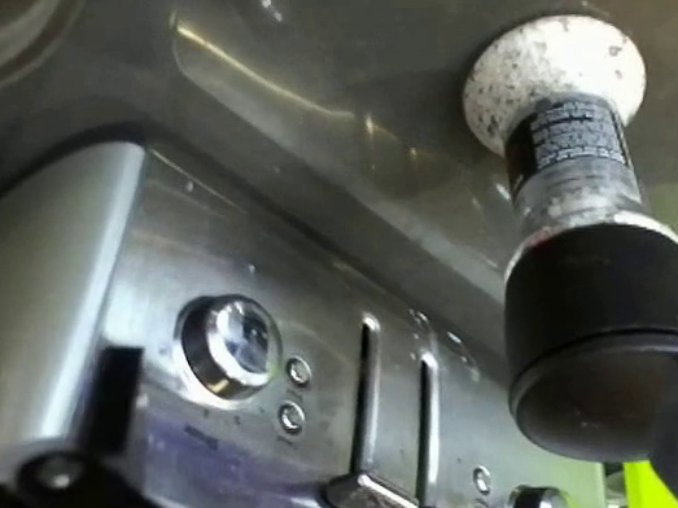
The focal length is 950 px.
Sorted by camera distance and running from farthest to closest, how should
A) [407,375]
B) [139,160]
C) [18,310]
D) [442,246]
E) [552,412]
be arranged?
1. [442,246]
2. [407,375]
3. [139,160]
4. [18,310]
5. [552,412]

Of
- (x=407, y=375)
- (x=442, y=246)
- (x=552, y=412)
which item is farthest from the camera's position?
(x=442, y=246)

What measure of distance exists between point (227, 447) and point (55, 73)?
16.6 cm

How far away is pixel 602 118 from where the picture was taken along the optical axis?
1.109 feet

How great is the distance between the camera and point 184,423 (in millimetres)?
298

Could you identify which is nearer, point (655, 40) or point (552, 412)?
point (552, 412)

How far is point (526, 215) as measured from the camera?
0.306m

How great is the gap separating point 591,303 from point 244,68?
6.80 inches

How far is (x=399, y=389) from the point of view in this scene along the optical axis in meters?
0.376

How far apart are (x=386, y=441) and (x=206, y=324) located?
9.0 cm

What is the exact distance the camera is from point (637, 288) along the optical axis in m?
0.256

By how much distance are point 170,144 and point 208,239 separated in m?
0.042

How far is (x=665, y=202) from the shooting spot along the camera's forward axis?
0.409 meters

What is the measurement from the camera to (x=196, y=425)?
30.0 cm

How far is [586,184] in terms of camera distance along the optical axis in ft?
0.988

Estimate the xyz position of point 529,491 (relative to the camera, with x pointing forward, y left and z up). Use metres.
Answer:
(0.397, -0.077, -0.098)

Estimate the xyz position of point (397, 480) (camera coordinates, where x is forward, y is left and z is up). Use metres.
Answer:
(0.351, -0.021, -0.083)

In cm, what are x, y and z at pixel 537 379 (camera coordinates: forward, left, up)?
(25.4, -5.1, -3.3)

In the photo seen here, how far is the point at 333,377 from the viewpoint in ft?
1.157

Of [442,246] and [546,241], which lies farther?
[442,246]

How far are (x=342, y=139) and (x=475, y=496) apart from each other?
151mm

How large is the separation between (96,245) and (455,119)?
0.153 metres

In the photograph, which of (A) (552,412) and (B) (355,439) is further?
(B) (355,439)
